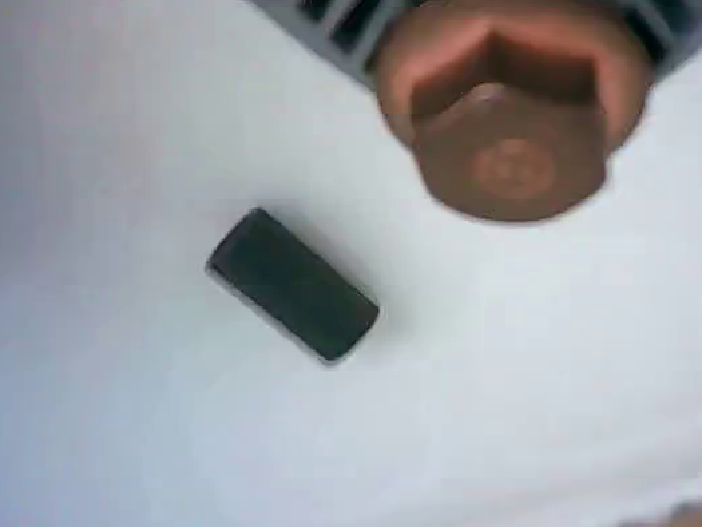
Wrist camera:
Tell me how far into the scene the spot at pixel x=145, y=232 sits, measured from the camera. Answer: 10.7 in
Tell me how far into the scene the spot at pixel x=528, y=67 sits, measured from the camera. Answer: 2.8 in
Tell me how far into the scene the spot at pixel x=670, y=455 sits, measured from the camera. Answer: 9.5 in
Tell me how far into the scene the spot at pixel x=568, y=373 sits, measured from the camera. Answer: 10.0 in
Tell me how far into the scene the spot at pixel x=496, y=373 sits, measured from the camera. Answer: 10.1 in
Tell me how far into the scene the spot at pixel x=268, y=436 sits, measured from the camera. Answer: 10.0 in
